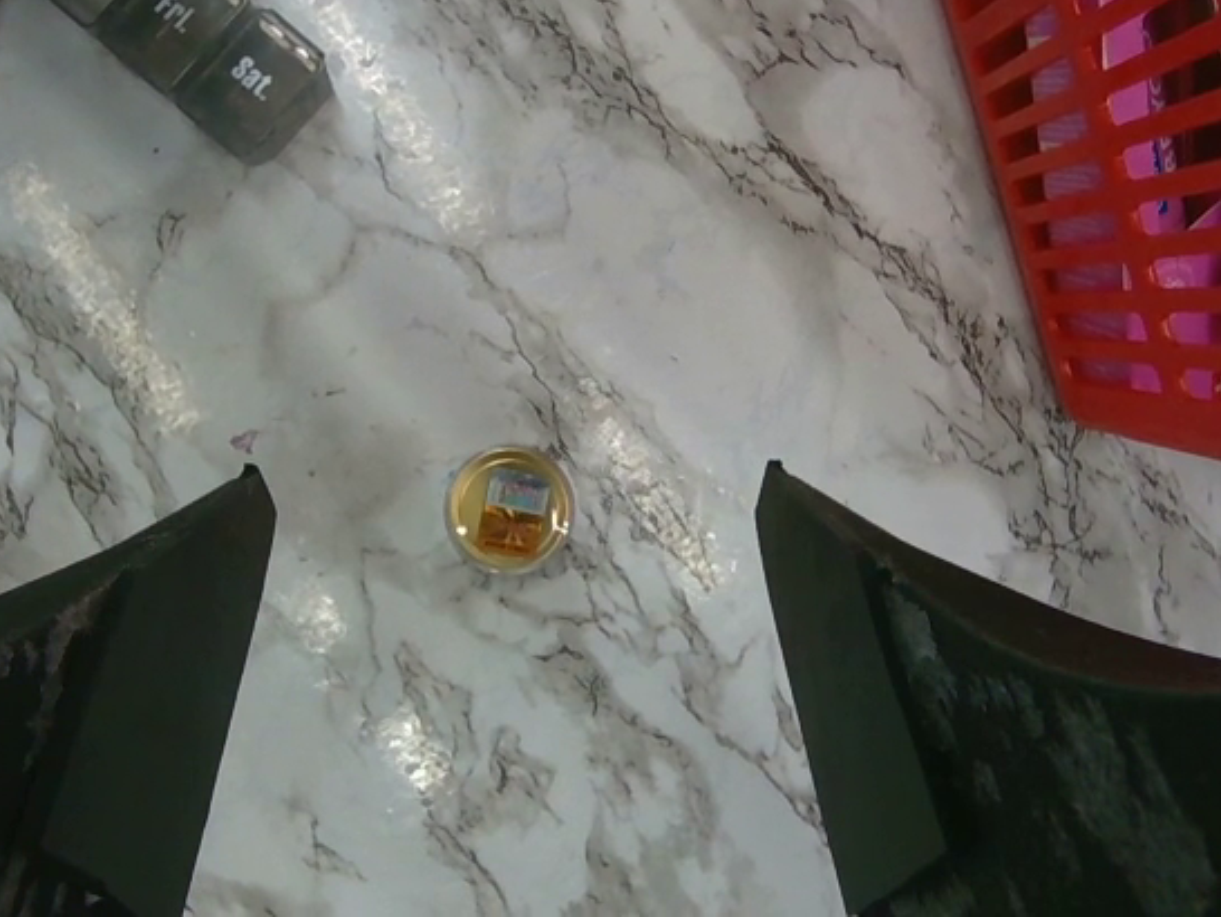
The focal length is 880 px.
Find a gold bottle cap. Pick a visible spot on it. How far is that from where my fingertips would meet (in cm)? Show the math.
Where the fingertips would meet: pixel (511, 501), depth ≈ 14.9 cm
Gold bottle cap: pixel (508, 502), depth ≈ 26.4 cm
Forward = object depth - fingertip depth = 26.4 - 14.9 = 11.5 cm
Right of the fingertips ≈ -0.5 cm
Down from the fingertips ≈ 1.5 cm
Distance = sqrt(forward^2 + right^2 + down^2) = sqrt(11.5^2 + (-0.5)^2 + 1.5^2) = 11.6 cm
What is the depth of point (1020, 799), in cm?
6.8
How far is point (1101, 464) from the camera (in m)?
0.30
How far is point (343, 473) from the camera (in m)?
0.27
